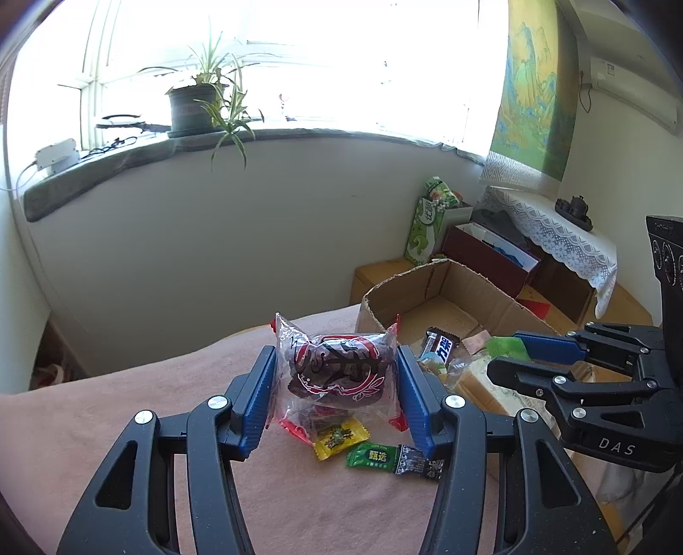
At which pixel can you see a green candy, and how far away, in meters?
(369, 457), 0.179 meters

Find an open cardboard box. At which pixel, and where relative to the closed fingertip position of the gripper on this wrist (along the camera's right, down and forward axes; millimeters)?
[444,281], offset (152, -37, 220)

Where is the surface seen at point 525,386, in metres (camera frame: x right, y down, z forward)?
(0.101, 0.055, 0.106)

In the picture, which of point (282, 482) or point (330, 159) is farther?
point (330, 159)

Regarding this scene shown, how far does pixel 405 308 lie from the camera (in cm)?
32.7

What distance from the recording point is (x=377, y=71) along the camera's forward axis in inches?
46.01

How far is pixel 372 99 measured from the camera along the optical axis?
1.275 metres

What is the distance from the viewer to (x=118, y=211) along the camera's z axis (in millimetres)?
398

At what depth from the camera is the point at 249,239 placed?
618 mm

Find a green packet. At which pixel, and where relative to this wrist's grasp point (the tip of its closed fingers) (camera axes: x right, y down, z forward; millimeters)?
(506, 346), offset (102, 4, 1)

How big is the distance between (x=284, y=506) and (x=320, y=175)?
2.126 ft

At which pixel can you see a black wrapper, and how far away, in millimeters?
(416, 461), 173 millimeters

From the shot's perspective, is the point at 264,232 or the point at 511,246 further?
the point at 511,246

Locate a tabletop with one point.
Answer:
(106,410)

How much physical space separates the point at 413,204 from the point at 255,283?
571 mm

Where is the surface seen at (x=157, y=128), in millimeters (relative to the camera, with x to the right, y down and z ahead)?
(-597, -515, 609)

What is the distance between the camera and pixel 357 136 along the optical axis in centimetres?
60.2

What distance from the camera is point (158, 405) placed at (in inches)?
7.49

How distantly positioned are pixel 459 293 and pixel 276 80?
127.6 cm

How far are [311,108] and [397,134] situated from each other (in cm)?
75.6

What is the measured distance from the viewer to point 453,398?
2.97 inches

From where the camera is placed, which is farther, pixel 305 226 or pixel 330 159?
pixel 305 226

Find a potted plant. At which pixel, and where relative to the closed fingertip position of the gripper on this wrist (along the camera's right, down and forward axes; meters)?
[194,106], offset (-0.291, -0.396, 0.258)
